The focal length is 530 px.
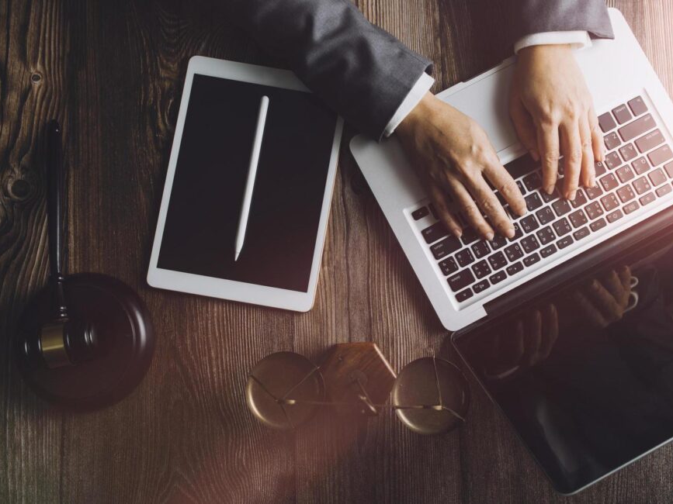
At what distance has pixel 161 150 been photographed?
2.53 ft

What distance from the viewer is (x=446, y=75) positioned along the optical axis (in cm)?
76

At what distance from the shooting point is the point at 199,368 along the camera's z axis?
0.75m

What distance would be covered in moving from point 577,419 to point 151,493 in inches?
22.3

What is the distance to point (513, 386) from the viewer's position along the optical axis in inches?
25.5

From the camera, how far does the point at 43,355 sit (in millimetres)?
668

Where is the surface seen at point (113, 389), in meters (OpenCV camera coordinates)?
(-0.29, 0.18, 0.72)

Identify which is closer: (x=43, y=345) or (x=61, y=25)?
(x=43, y=345)

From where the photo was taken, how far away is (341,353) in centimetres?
70

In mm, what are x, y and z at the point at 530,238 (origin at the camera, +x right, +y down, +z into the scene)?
(258, -18, 697)

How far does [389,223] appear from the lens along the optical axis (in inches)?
28.7

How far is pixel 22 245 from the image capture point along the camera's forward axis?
0.77 m

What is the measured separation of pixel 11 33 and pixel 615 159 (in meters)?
0.87

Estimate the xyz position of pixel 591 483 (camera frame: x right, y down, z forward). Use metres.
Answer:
(0.30, 0.27, 0.62)

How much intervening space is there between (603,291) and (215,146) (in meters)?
0.55

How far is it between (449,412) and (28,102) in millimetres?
723

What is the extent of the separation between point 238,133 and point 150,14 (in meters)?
0.23

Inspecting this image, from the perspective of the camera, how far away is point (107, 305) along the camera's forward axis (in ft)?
2.38

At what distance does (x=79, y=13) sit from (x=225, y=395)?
1.93ft
